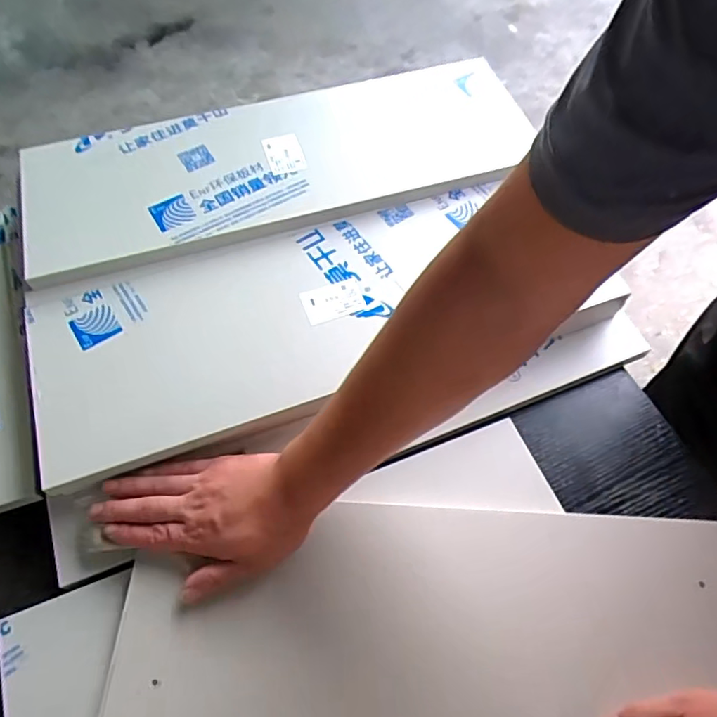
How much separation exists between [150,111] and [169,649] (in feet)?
5.625

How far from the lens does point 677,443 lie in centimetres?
55.6

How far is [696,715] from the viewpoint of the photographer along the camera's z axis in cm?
38.5

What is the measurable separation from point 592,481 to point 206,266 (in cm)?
44.4

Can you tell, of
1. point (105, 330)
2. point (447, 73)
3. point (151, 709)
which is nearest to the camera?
point (151, 709)

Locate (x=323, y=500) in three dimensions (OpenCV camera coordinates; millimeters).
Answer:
(-28, 114, 438)

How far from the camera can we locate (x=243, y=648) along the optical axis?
44.3cm

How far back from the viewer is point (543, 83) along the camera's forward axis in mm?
1752

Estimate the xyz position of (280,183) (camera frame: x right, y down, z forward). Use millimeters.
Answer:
(-86, -192, 604)

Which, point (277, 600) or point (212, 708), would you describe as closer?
point (212, 708)

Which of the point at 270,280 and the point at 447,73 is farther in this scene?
the point at 447,73

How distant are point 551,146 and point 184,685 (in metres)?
0.455

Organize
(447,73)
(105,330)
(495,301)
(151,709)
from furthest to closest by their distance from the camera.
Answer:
(447,73) > (105,330) > (151,709) > (495,301)

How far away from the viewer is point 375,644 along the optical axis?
1.488ft

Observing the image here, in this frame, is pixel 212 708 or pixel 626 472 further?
pixel 626 472

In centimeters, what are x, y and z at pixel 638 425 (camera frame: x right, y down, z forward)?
(29.0, 7.0, 56.8)

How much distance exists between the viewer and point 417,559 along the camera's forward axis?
481 mm

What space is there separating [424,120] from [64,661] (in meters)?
0.725

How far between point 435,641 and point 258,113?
609 mm

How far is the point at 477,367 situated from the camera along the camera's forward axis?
0.374 m

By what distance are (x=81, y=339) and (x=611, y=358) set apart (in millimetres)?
537

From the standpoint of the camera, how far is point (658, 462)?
21.55 inches

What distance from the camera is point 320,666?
0.442 meters
